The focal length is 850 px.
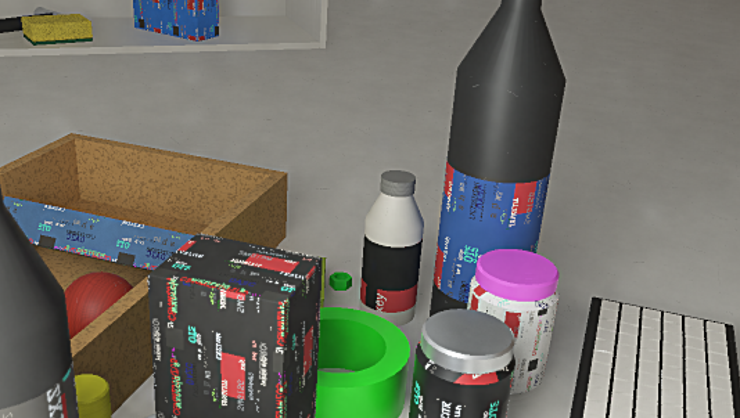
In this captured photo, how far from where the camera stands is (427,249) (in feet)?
3.01

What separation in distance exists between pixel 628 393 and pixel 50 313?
0.45 m

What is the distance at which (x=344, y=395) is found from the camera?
60.2 cm

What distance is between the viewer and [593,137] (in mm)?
1308

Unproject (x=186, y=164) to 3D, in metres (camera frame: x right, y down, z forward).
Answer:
(-0.195, -0.047, 0.912)

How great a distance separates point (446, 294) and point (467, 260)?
43 mm

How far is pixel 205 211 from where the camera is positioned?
3.041 ft

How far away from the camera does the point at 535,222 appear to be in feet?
2.36

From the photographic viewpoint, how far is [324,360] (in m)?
0.70

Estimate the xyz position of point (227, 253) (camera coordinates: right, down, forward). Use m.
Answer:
(-0.092, 0.029, 0.553)

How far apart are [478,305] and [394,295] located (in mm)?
112

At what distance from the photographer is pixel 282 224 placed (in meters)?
0.91

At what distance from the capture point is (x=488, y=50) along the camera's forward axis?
26.31 inches

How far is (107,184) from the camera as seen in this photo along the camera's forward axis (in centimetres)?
95.4

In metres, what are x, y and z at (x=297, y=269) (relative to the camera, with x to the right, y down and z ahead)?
(-0.046, 0.038, 0.540)
